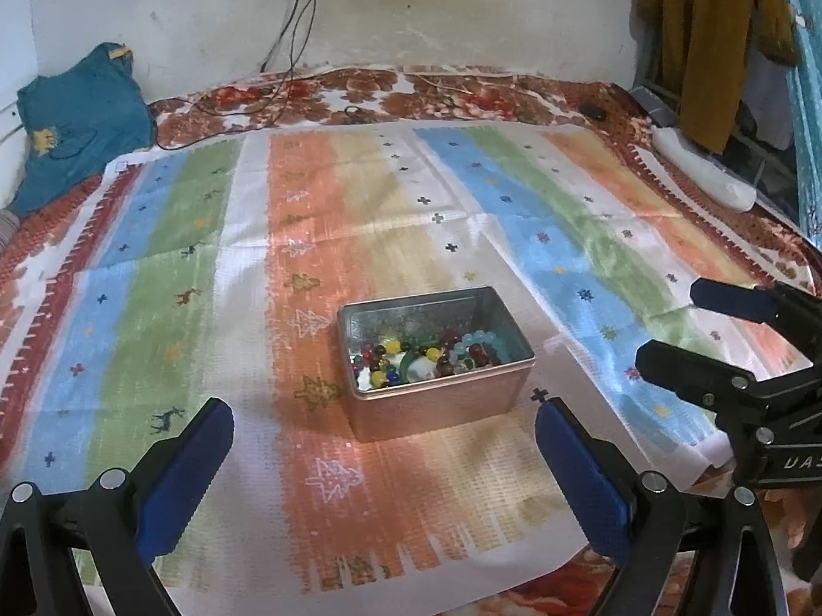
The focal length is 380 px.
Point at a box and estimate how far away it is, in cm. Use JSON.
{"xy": [415, 407], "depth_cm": 26.4}
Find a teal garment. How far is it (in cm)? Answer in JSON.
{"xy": [83, 117], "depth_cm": 66.0}
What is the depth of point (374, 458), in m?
0.273
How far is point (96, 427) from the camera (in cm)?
25.9
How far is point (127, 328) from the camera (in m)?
0.353
